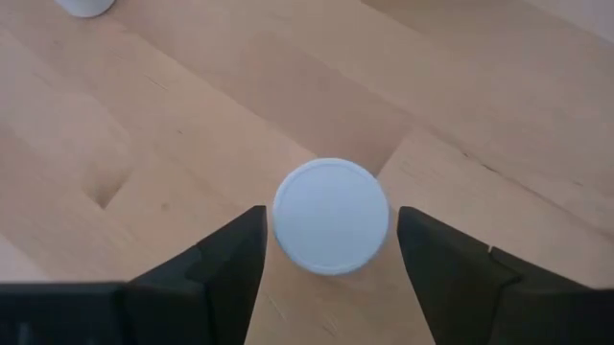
end-effector offset to the white cap at <331, 211> (centimetres; count right and down and forward as positive)	[-0.1, -0.2, 0.6]
